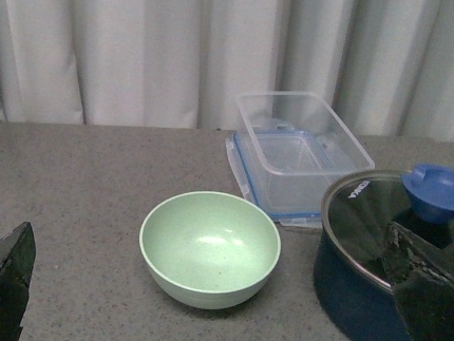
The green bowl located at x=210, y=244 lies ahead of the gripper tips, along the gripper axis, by 26 centimetres.
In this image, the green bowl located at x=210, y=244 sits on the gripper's right.
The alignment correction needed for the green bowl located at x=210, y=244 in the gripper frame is 4 centimetres right and 26 centimetres down.
